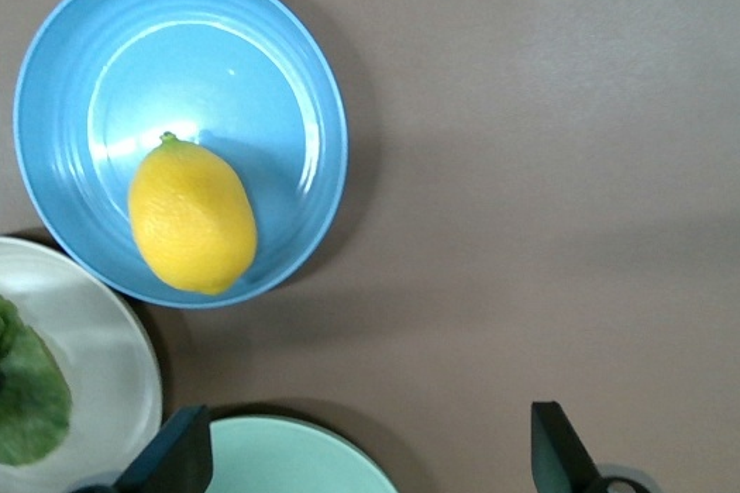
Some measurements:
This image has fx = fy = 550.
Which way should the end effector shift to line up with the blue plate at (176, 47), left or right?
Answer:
left
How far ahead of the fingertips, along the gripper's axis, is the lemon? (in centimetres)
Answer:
around 12.1 cm
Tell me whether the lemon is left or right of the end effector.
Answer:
left
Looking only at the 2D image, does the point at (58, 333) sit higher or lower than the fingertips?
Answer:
higher
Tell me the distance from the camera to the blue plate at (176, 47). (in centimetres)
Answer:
around 31.8 cm
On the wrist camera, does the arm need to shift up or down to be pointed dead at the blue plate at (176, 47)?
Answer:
up
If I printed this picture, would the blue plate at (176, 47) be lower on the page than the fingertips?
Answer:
no
